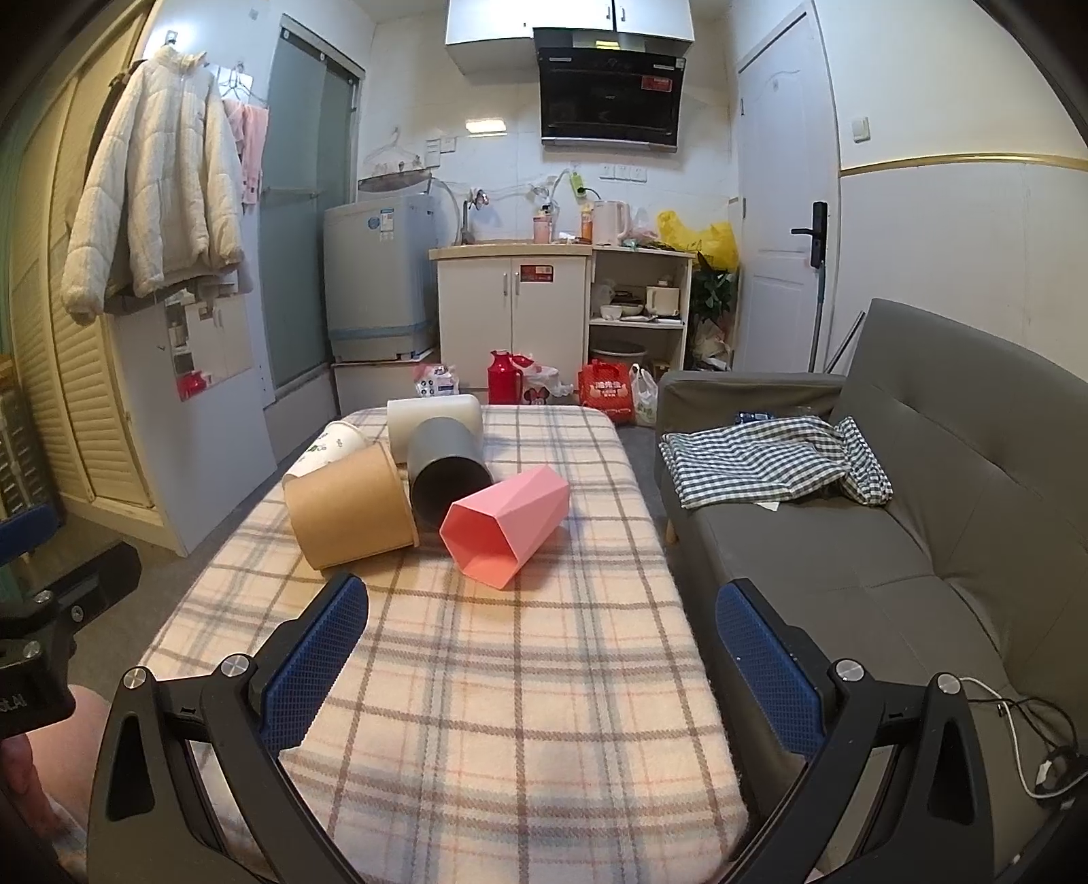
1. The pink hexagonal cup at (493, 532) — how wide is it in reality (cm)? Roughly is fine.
6 centimetres
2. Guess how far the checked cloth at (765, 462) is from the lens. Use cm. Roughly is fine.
82 centimetres
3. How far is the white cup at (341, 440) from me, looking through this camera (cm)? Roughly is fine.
37 centimetres
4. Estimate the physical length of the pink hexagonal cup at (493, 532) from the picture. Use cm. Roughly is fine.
11 centimetres
